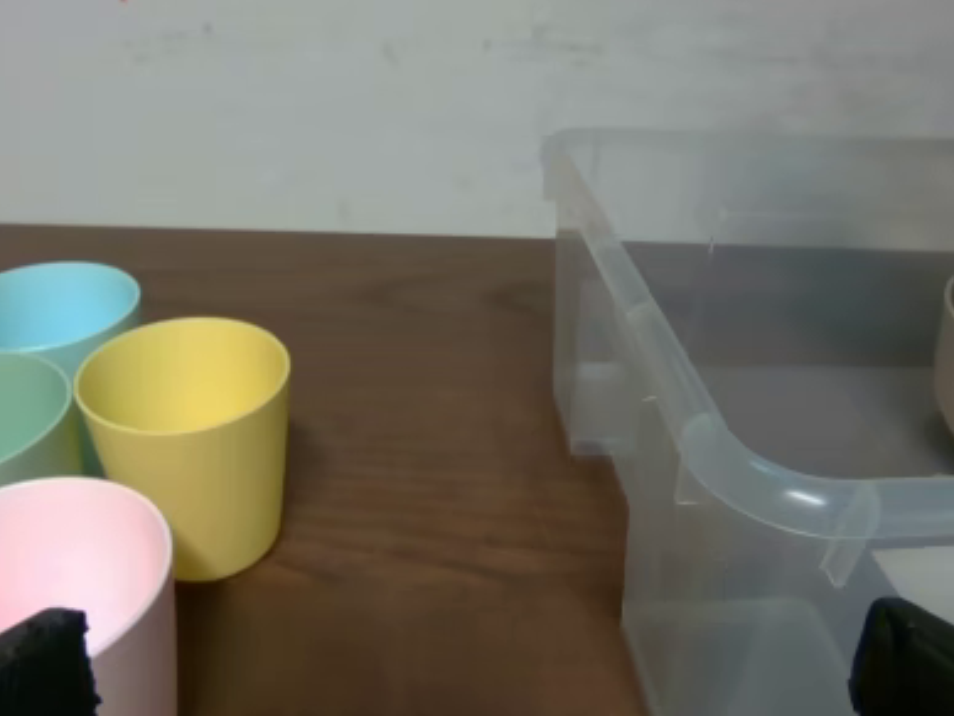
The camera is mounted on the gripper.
forward reach from the gripper tips to the light blue cup near x=50, y=311: 26.2cm
fingertip-to-container near x=760, y=252 lateral offset: right: 15.7cm
the light blue cup near x=50, y=311 horizontal side vs hand: left
forward distance from the gripper tips along the gripper's axis to the container near x=760, y=252: 32.6cm
lateral correction for the yellow cup near x=183, y=385: left
the yellow cup near x=183, y=385 depth (from camera): 33.2cm
